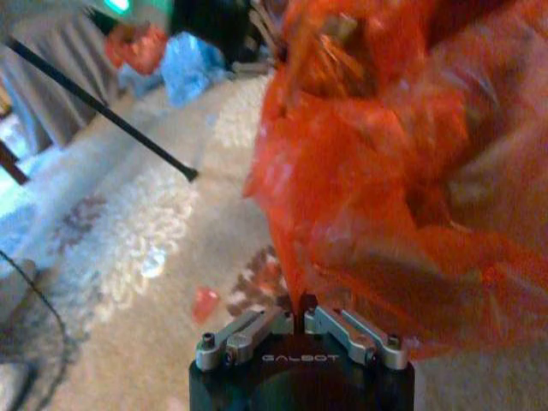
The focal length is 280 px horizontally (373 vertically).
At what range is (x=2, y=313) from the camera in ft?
2.445

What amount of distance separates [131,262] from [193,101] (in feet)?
2.063

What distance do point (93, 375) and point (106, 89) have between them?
1.337 meters

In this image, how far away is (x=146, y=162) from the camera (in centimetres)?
97.2

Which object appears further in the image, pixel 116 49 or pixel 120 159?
pixel 116 49

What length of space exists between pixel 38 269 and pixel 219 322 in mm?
714

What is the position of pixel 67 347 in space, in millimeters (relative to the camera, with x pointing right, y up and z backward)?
(-450, -218, -593)

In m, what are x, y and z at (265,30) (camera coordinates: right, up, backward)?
(-0.013, 0.162, -0.332)

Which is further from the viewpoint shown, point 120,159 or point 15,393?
point 120,159

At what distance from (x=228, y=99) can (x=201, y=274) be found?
60.5cm

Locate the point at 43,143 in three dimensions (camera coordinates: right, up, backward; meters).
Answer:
(-1.260, 0.276, -1.488)

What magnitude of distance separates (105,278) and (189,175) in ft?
0.935

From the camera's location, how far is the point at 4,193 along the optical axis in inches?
54.18

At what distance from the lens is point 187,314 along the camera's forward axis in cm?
52.3

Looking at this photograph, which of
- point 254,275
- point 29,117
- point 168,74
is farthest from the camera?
point 29,117

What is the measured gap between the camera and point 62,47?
1.371m

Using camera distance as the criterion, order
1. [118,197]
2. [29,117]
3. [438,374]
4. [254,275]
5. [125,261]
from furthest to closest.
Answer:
[29,117] → [118,197] → [125,261] → [254,275] → [438,374]

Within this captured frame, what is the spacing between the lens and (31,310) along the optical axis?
2.365ft

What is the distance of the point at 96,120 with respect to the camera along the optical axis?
1500 mm

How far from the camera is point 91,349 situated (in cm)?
56.2

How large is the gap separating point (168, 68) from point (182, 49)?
9.9 cm

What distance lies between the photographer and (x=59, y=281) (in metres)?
0.752

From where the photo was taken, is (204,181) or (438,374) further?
(204,181)
